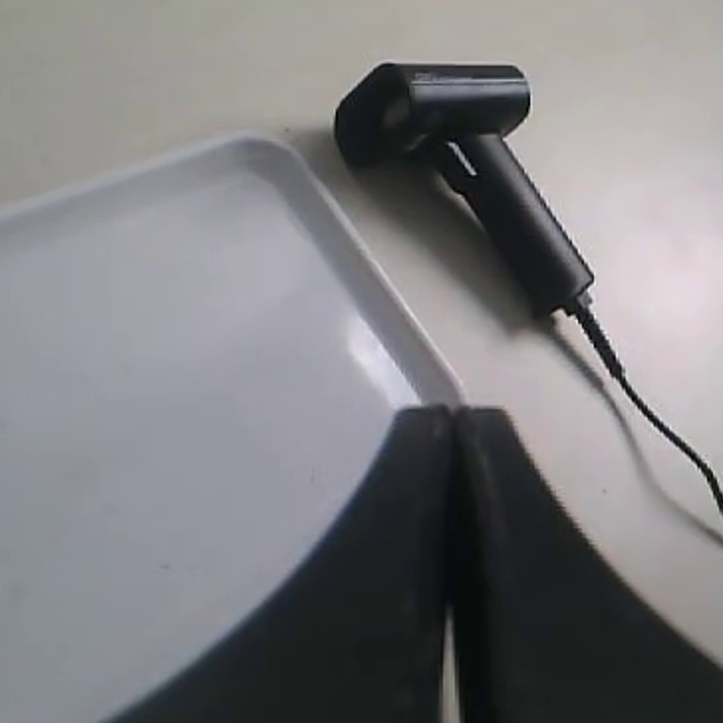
1. pointing line of jaws within 4.3 centimeters of the scanner located at (465, 165)
Return a boolean.
false
2. How big is the sideways gap from the hand to the tray located at (60, 404), and which way?
left by 16 centimeters
3. How much does the wrist need to advance for the fingertips to be even with the tray located at (60, 404)?
24 centimeters
4. How much more forward travel do the fingers need to be level with the scanner located at (465, 165)?
42 centimeters
